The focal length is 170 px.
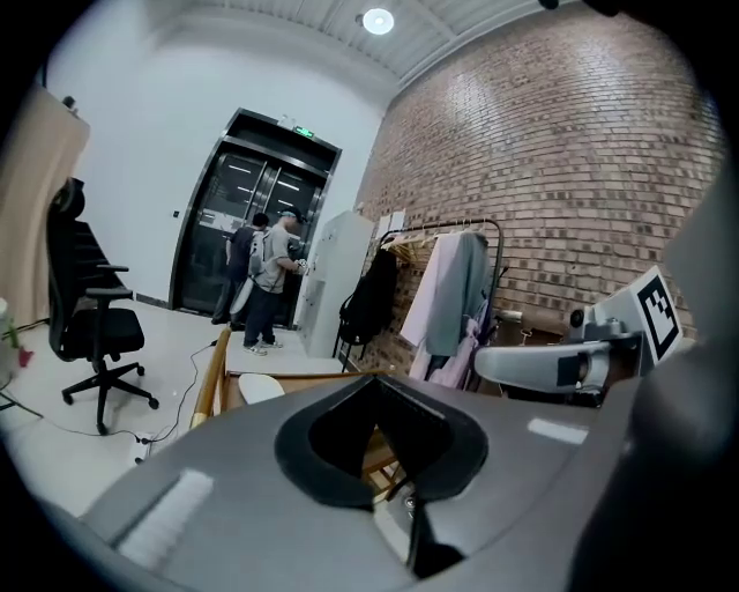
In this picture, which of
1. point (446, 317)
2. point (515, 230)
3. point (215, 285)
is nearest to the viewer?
point (446, 317)

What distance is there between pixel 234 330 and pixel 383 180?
288.0 cm

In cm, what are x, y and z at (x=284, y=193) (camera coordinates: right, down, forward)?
(-139.6, -158.5, 244.7)

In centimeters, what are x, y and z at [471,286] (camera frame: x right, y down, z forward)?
(46.2, -2.4, 73.5)

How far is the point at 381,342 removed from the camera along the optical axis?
163.8 centimetres

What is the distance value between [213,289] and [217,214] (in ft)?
3.70

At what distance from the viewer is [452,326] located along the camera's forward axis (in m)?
0.61

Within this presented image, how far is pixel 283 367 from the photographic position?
1627 mm

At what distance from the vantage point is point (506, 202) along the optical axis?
874 mm

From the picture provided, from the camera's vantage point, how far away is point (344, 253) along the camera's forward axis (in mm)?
2006

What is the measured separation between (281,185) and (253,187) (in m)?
0.44

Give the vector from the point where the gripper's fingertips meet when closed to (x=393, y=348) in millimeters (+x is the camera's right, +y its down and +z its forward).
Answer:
(190, 454, 1384)

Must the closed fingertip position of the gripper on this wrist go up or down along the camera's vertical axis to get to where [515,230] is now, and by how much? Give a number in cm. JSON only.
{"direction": "up", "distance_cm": 41.0}

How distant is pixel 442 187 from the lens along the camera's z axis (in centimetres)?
133.5

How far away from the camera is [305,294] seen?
8.615ft

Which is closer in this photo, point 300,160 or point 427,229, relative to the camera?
point 427,229

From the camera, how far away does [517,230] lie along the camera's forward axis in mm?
810

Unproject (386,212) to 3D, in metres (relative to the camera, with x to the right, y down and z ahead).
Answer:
(0.188, -0.963, 2.008)

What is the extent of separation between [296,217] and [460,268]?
5.704 feet

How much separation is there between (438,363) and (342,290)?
1497 mm

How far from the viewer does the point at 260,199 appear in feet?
7.45

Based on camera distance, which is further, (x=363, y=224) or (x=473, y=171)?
(x=363, y=224)

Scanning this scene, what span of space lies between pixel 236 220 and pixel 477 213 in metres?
3.02

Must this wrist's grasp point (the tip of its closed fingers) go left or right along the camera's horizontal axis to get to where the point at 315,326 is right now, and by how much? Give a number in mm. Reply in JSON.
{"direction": "left", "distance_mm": 650}

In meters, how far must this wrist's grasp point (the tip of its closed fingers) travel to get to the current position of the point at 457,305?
0.60

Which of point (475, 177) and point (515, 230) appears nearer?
point (515, 230)

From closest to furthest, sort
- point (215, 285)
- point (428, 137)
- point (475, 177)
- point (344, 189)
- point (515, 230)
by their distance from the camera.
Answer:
point (515, 230)
point (475, 177)
point (428, 137)
point (215, 285)
point (344, 189)
